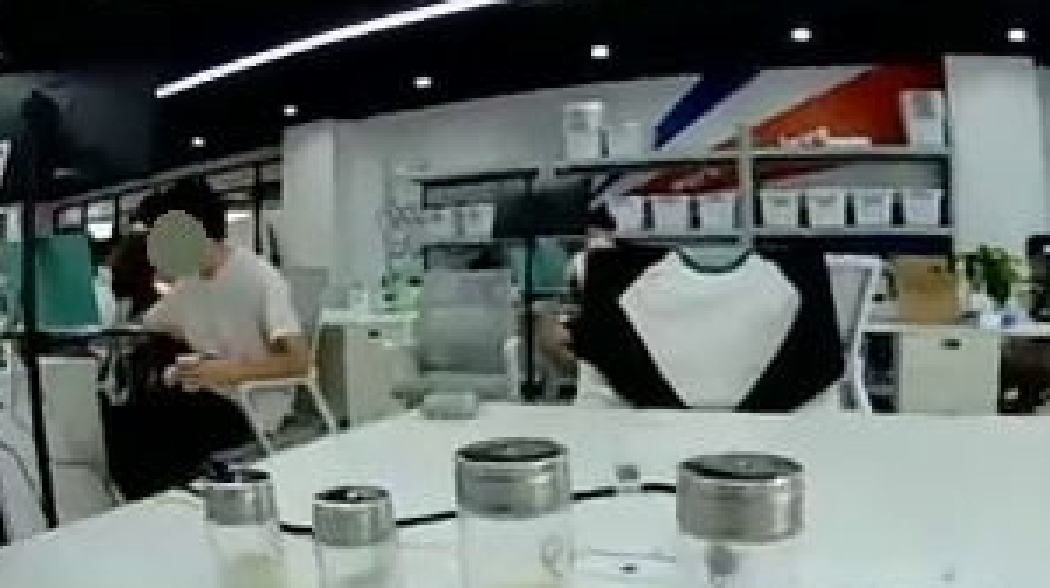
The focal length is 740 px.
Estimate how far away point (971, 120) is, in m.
4.239
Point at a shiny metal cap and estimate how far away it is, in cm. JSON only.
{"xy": [736, 498], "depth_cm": 28.0}
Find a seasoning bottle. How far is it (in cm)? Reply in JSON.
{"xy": [516, 505], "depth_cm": 31.5}
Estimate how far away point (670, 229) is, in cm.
506.3
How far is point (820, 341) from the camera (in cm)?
121.7
